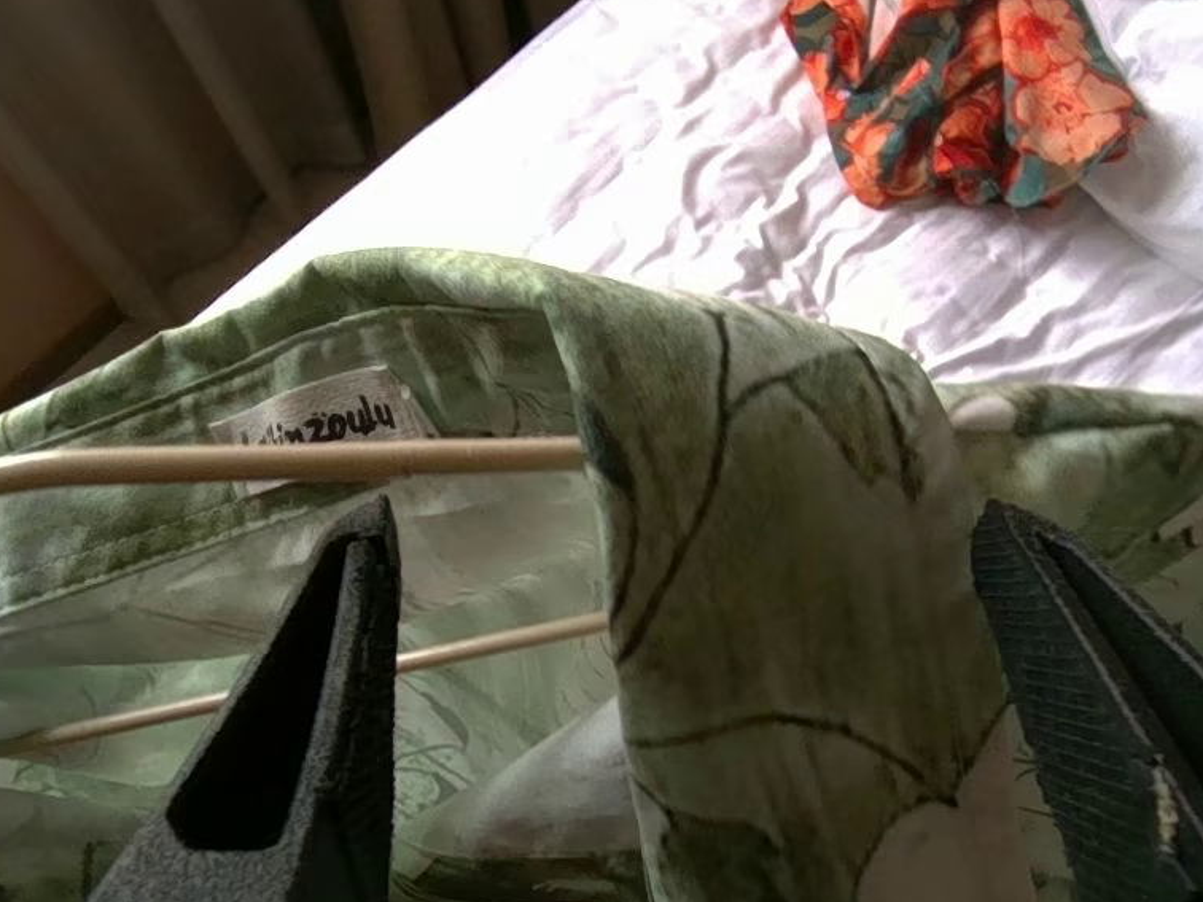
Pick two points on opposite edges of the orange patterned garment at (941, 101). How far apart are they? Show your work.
Actual size ≈ 28.8 cm
Endpoints: (820, 101), (1140, 101)
Apparent size = 1140 − 820 = 320 px
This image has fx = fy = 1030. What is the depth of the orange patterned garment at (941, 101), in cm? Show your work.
Depth = focal length × actual size ÷ apparent size = 1030 × 28.8 ÷ 320 = 92.7 cm
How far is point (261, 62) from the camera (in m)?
1.813
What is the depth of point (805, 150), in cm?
98.4
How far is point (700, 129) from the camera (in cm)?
100.1
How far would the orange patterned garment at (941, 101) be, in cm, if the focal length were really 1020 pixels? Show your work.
Depth = focal length × actual size ÷ apparent size = 1020 × 28.8 ÷ 320 = 91.8 cm
